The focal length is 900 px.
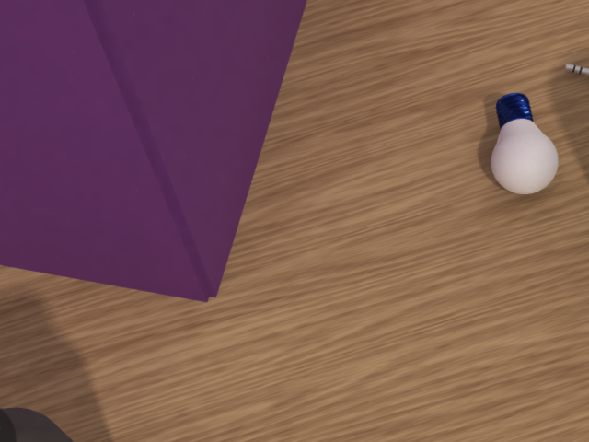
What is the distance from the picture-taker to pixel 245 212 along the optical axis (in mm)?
458

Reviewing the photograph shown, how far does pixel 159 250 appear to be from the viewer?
39.6cm

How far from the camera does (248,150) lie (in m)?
0.450

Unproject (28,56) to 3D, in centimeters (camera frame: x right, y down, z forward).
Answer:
(-8.6, -5.3, 29.1)

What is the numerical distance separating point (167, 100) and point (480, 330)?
183mm

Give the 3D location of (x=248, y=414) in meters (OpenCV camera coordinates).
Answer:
(-0.020, 0.087, 0.404)

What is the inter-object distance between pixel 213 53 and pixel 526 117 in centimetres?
16.5

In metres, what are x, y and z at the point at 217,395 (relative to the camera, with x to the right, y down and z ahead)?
(-0.035, 0.079, 0.410)

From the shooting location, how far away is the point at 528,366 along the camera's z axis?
1.321ft

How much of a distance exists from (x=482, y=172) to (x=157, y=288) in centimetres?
17.2

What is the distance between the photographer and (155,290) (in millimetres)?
436

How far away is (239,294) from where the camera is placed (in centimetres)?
43.5

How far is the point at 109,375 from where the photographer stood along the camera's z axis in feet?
1.377

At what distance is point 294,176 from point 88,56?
0.196 m

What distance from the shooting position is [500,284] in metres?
0.424

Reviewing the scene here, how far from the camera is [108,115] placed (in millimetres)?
310
